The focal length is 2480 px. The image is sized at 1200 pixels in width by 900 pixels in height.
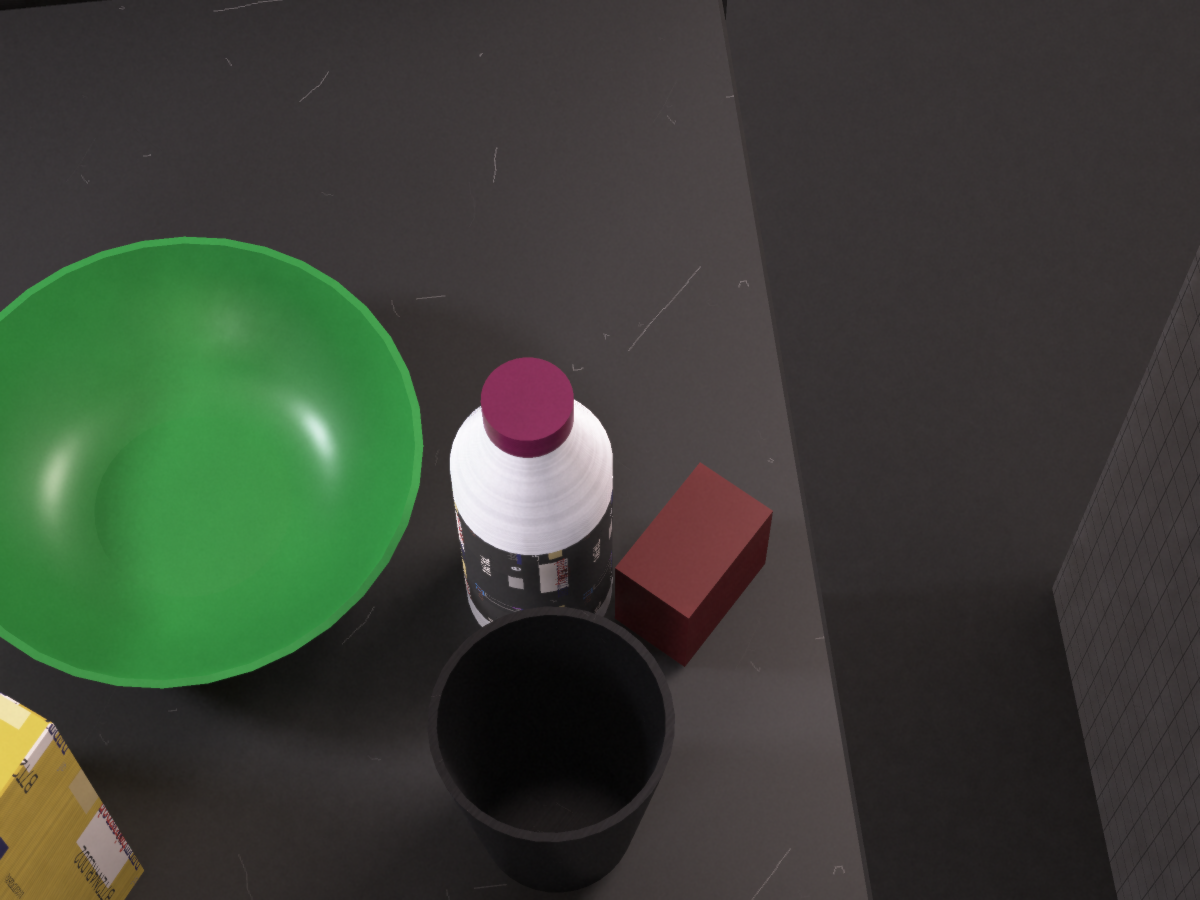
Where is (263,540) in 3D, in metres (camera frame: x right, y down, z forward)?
(-0.128, 0.034, 0.945)

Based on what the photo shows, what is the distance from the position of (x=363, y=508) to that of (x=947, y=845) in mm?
944

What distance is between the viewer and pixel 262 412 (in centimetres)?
96.7

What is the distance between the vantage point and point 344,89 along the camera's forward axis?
1037 mm

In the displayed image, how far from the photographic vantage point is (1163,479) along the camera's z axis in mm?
1523

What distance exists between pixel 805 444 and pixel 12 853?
47.27 inches

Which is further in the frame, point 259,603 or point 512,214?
point 512,214

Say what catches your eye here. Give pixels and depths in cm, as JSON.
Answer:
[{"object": "cup", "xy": [552, 742], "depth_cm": 90.6}, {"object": "block", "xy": [692, 564], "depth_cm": 89.1}]

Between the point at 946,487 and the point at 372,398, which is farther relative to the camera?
the point at 946,487

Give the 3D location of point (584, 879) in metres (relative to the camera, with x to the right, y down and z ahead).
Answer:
(-0.005, 0.151, 0.874)

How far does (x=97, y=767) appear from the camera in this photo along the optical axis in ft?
2.989

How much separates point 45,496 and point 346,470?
11.5cm

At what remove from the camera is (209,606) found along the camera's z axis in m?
0.933

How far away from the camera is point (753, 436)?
96.8 cm

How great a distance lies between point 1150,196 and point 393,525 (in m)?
1.238

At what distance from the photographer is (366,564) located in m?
0.910

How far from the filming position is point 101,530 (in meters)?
0.947

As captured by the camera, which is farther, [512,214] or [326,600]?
[512,214]
